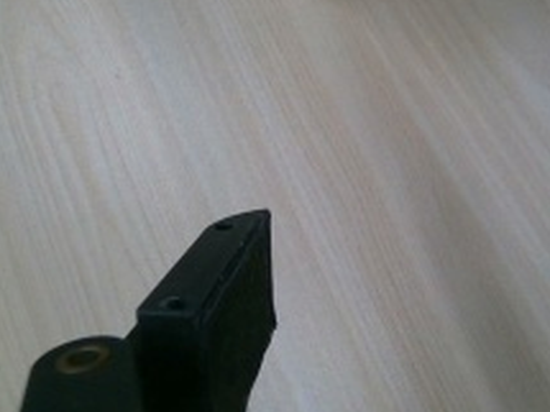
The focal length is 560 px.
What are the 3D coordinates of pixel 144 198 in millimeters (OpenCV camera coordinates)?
(-47, -3, 217)

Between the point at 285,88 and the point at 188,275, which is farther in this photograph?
the point at 285,88

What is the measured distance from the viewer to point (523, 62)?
0.187m

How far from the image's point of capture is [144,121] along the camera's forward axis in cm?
22.1

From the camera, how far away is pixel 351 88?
202 mm

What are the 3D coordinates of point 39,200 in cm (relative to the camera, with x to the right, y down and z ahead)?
(-8.7, -0.2, 22.8)

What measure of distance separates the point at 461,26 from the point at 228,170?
10.0 cm

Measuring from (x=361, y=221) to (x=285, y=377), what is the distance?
0.199 ft

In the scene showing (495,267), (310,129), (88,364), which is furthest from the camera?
(310,129)

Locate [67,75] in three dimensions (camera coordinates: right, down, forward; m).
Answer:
(-0.078, -0.050, 0.231)

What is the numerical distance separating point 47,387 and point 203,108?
0.159 m

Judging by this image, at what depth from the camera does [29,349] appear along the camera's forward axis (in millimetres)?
222

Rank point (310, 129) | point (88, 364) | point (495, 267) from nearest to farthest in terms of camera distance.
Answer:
1. point (88, 364)
2. point (495, 267)
3. point (310, 129)

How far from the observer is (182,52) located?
22.0cm

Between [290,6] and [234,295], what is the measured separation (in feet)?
0.514

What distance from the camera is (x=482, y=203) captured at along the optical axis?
0.607ft

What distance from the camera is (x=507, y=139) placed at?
185 mm

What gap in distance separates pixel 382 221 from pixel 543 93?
7.3cm

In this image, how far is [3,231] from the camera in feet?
0.755

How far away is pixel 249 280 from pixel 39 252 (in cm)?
15.9

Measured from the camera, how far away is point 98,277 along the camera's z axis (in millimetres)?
218

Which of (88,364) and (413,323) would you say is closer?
(88,364)

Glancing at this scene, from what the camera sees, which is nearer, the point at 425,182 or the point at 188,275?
the point at 188,275
